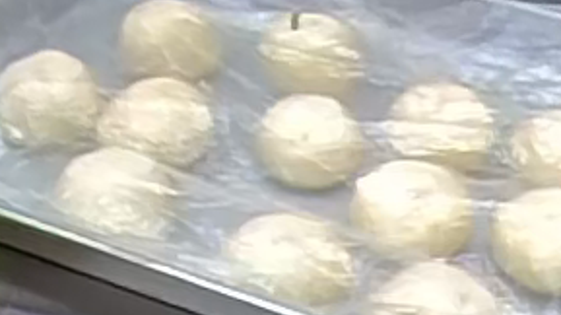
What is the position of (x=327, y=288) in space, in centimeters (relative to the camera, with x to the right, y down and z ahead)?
(2.7, 7.5, 62.4)

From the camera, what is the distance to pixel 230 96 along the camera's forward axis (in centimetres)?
80.6

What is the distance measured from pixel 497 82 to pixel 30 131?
1.175 feet

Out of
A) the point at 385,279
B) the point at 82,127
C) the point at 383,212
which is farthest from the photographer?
the point at 82,127

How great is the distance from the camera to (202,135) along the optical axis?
76.5 cm

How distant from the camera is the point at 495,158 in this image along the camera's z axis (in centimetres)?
73.7

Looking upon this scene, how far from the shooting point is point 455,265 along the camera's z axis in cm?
66.3

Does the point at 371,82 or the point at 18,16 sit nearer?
the point at 371,82

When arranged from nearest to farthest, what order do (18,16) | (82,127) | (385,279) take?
(385,279) < (82,127) < (18,16)

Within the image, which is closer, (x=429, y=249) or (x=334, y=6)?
(x=429, y=249)

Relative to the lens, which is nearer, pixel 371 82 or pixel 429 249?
pixel 429 249

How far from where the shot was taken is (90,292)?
0.69 m

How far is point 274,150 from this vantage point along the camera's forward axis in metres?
0.76

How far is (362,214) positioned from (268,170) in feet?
0.31

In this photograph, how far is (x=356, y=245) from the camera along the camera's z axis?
25.94 inches

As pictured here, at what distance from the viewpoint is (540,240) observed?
68.0cm

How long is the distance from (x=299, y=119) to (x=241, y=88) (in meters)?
0.07

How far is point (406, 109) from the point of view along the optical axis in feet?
2.57

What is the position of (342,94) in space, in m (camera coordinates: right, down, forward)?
(0.045, -0.046, 0.804)

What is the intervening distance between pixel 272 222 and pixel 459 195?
0.13 m

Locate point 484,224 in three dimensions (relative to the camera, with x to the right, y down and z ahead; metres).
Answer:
(0.129, 0.042, 0.691)

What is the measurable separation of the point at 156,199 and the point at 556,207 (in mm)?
253

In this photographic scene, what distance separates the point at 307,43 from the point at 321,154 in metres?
0.14
